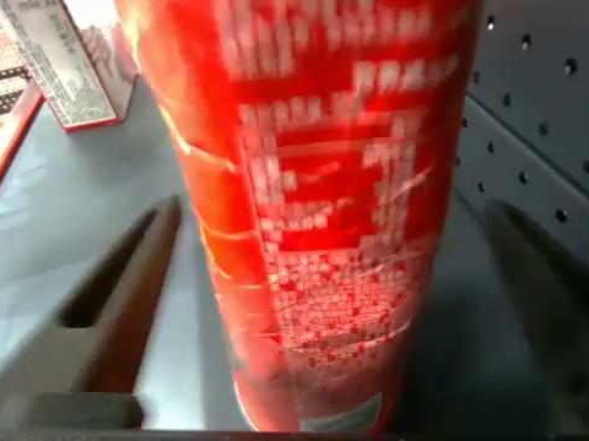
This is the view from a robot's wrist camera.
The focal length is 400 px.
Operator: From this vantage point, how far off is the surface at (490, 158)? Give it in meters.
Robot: about 0.182 meters
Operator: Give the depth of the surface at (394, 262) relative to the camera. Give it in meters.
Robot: about 0.078 meters
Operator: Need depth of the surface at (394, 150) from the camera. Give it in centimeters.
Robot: about 6.3 centimeters
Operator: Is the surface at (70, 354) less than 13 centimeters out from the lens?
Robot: yep
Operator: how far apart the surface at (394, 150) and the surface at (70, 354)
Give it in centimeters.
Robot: about 6.5 centimeters
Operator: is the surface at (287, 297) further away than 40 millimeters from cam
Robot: yep
